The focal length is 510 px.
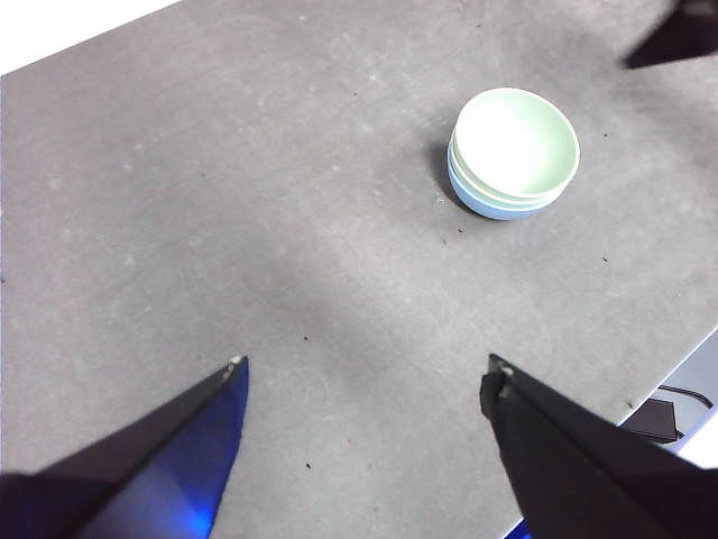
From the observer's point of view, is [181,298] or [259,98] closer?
[181,298]

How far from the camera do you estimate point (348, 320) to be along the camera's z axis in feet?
1.761

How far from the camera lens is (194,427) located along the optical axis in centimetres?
9.7

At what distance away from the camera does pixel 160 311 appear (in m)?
0.533

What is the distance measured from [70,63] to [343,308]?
0.507 m

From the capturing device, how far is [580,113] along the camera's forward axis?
0.692 m

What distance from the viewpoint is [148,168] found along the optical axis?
0.614 metres

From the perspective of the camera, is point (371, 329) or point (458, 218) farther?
point (458, 218)

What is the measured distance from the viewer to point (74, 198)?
1.935 feet

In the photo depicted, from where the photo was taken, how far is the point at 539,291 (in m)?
0.566

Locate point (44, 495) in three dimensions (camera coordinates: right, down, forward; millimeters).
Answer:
(-38, 26, 59)

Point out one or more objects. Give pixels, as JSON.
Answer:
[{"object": "black cable", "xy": [689, 392]}]

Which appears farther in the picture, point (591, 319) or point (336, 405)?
point (591, 319)

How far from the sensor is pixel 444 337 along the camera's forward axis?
535mm

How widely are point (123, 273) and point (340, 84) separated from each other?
369 millimetres

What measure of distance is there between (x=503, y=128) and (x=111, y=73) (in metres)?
0.514

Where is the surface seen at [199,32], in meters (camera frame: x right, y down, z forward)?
(-0.238, -0.337, 0.725)

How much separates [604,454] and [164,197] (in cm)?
59.4
